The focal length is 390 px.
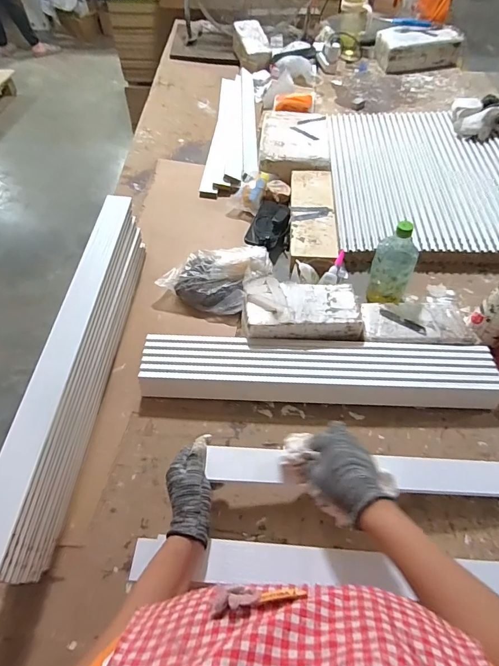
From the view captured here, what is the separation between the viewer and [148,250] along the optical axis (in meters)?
0.958

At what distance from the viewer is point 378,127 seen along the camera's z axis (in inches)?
49.28

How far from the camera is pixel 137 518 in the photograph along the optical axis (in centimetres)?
61.4

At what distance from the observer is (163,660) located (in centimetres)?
23.8

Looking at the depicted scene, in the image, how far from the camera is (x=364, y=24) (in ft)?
5.749

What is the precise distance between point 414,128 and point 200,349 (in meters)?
1.051

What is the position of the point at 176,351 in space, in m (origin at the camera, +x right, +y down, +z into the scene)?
(-0.142, 0.036, 0.752)

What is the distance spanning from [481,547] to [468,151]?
108.7 cm

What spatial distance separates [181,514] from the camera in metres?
0.497

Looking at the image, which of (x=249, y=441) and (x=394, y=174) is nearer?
(x=249, y=441)

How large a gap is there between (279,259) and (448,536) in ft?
2.159

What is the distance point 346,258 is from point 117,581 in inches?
31.76

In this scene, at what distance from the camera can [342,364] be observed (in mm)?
747

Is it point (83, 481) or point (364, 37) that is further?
point (364, 37)

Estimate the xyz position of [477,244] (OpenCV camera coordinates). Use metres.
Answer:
(0.547, -0.213, 0.916)

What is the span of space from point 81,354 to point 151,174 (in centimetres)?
73.5

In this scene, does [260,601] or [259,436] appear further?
[259,436]

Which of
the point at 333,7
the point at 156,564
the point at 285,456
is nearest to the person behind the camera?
the point at 156,564

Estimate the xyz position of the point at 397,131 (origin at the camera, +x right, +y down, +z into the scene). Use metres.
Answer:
(0.478, -0.652, 1.228)

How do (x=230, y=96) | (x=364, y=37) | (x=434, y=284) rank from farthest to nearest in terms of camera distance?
(x=364, y=37), (x=230, y=96), (x=434, y=284)

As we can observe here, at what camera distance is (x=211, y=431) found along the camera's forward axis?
0.699 m

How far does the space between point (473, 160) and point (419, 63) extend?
2.608ft

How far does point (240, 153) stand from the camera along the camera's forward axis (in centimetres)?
117.7
